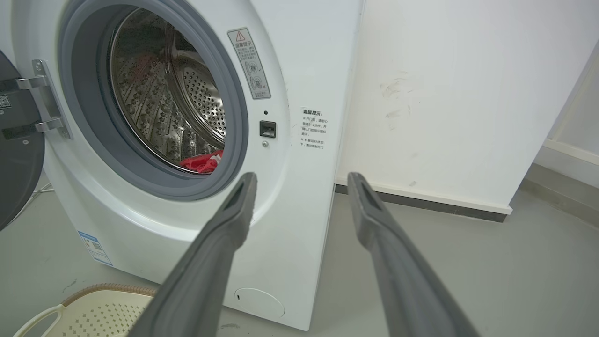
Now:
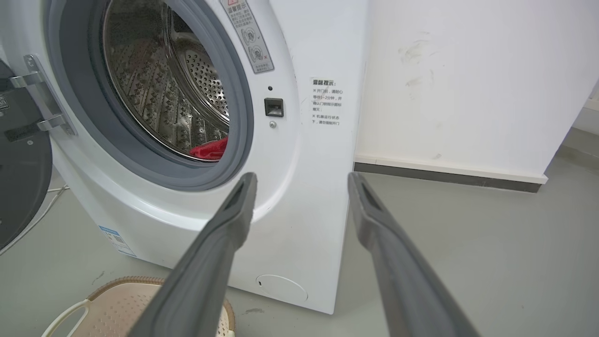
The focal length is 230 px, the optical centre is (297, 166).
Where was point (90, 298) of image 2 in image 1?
[64, 304]
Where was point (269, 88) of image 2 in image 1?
[265, 112]
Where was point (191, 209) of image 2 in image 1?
[178, 219]
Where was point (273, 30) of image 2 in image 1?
[272, 66]
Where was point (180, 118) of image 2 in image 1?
[172, 130]
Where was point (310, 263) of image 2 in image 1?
[289, 277]
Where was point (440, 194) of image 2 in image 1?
[415, 219]
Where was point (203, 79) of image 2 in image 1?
[198, 95]
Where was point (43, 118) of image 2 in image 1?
[41, 120]
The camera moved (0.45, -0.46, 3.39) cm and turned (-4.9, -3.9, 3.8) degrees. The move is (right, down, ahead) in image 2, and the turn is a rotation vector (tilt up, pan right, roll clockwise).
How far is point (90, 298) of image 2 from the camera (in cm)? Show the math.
Match in image 1: (64, 304)
Lens distortion: too large to triangulate
Depth by eye ~ 40.7 cm
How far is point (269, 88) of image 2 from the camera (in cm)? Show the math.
Match in image 1: (265, 112)
Lens distortion: small
With the camera's turn undone = (265, 112) rotated by (4.9, 3.9, -3.8) degrees = (276, 93)
Disparity in x = 276 - 269 = 7 px, too small to triangulate
Depth by eye ~ 26.3 cm
